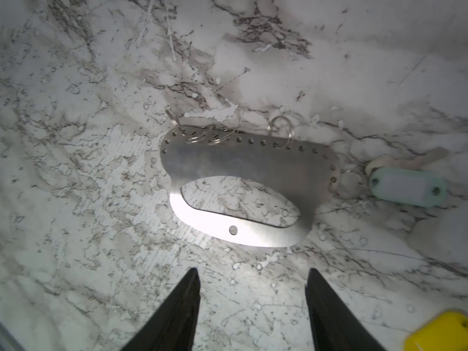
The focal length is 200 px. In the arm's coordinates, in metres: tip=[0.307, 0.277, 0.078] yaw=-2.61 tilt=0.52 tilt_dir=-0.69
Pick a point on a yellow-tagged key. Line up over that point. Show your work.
Yellow-tagged key: at (440, 334)
Where the gripper would land: (268, 236)
Offset right in the image ≈ 0.117 m
Offset up in the image ≈ -0.055 m
Image right, in the arm's axes = (cos(yaw), sin(yaw)) = (cos(-2.61), sin(-2.61)) = (-0.862, -0.507)
Image up, in the arm's axes = (-sin(yaw), cos(yaw)) = (0.507, -0.862)
Move = offset right × image right + offset up × image up = 0.117 × (-0.862, -0.507) + (-0.055) × (0.507, -0.862) = (-0.129, -0.012) m
New position = tip + move = (0.307, 0.277) + (-0.129, -0.012) = (0.178, 0.265) m
Length of the move = √((-0.129)² + (-0.012)²) = 0.130 m
Lined up before moving (within 0.02 m)? 0.130 ≥ 0.02, so no
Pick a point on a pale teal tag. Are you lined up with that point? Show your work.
Pale teal tag: at (408, 186)
Where the gripper would land: (268, 236)
Offset right in the image ≈ 0.100 m
Offset up in the image ≈ 0.038 m
Image right, in the arm's axes = (cos(yaw), sin(yaw)) = (cos(-2.61), sin(-2.61)) = (-0.862, -0.507)
Image up, in the arm's axes = (-sin(yaw), cos(yaw)) = (0.507, -0.862)
Move = offset right × image right + offset up × image up = 0.100 × (-0.862, -0.507) + 0.038 × (0.507, -0.862) = (-0.067, -0.083) m
New position = tip + move = (0.307, 0.277) + (-0.067, -0.083) = (0.240, 0.194) m
Length of the move = √((-0.067)² + (-0.083)²) = 0.107 m
Lined up (within 0.02 m)? 0.107 ≥ 0.02, so no
